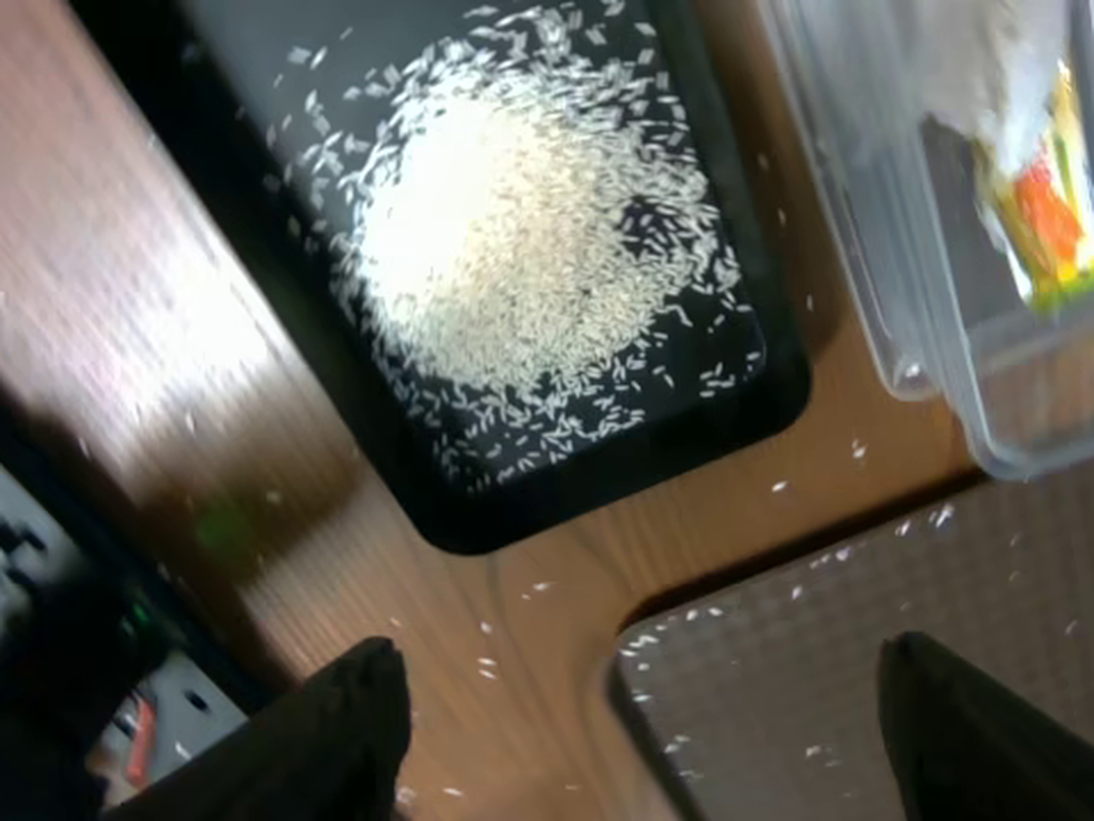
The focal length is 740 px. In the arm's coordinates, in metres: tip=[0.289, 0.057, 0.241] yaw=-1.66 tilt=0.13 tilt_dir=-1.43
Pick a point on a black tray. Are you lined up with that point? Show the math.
Black tray: at (192, 49)
Going straight down, the gripper lands at: (560, 253)
Offset right in the picture: about -0.136 m
Offset up in the picture: about 0.079 m
Picture right, in the arm's axes = (cos(yaw), sin(yaw)) = (cos(-1.66), sin(-1.66)) = (-0.089, -0.996)
Picture up, in the arm's axes = (-sin(yaw), cos(yaw)) = (0.996, -0.089)
Move = offset right * picture right + offset up * picture up = -0.136 * (-0.089, -0.996) + 0.079 * (0.996, -0.089) = (0.091, 0.128) m
New position = tip + move = (0.289, 0.057) + (0.091, 0.128) = (0.380, 0.185) m
Distance to move = sqrt(0.091^2 + 0.128^2) = 0.157 m
Lined up (within 0.02 m)? 0.157 >= 0.02, so no
